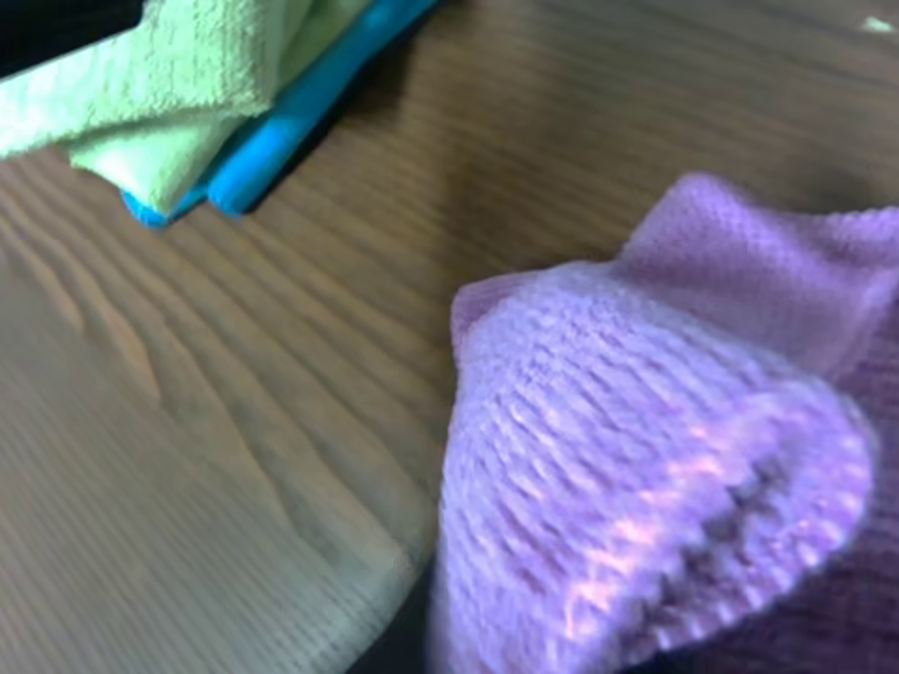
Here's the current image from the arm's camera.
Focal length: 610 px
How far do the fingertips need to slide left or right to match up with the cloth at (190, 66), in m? 0.092 m left, approximately.
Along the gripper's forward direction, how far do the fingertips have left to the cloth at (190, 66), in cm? Close to 12.1 cm.
